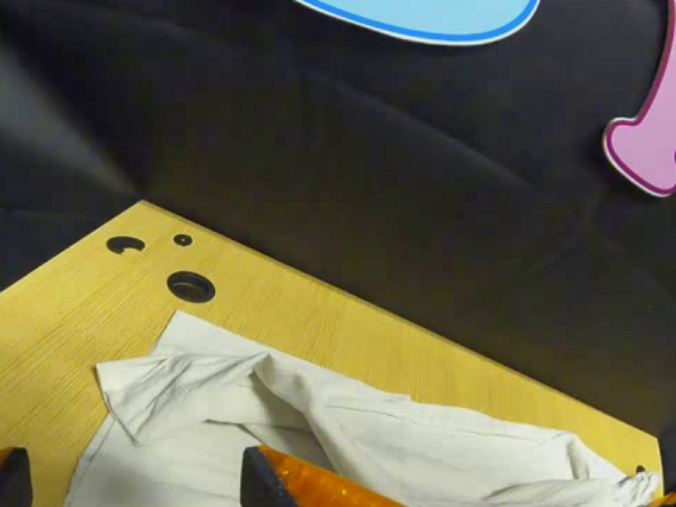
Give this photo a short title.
Cloth on a wooden tabletop
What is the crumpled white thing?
It is a piece of white cloth.
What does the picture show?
A rumpled white cloth lies on a light wooden surface with round holes, in front of a black backdrop with parts of blue and pink shapes, and orange and black gripper parts show at the bottom edge.
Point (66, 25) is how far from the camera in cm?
34.8 centimetres
